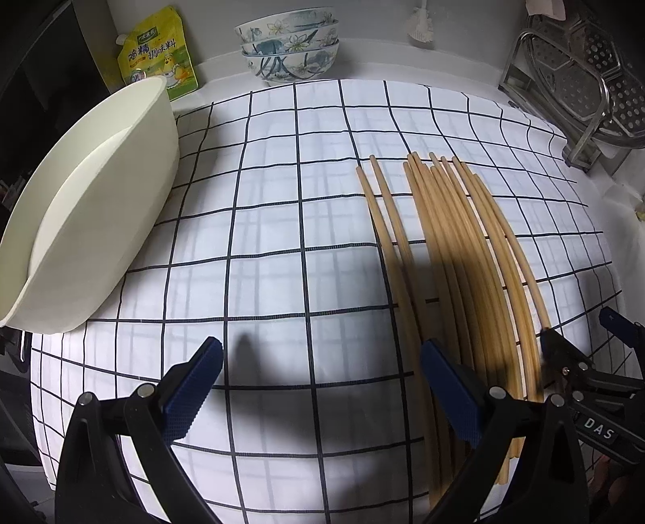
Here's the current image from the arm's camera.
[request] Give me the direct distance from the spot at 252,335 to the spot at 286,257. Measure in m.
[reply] Just about 0.050m.
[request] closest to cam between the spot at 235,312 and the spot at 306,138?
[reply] Pretty sure it's the spot at 235,312.
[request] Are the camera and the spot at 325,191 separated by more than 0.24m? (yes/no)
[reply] no
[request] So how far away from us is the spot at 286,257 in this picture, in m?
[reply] Roughly 0.147m.
